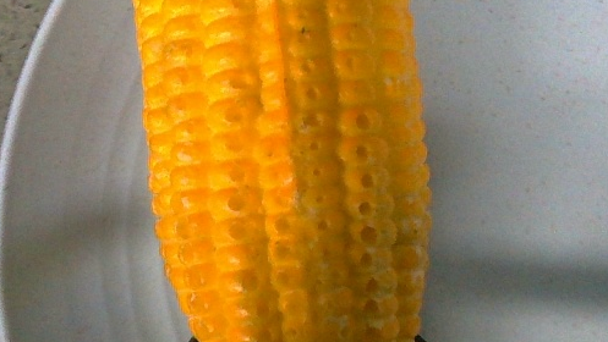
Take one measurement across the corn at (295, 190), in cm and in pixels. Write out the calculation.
Physical size ≈ 4.2 cm
Opposite edges: (153, 204), (427, 179)
Size in pixels = sqrt((427 - 153)^2 + (204 - 179)^2) = 275 px
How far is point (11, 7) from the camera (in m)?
0.146
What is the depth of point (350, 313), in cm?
6.9
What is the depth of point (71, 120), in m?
0.110
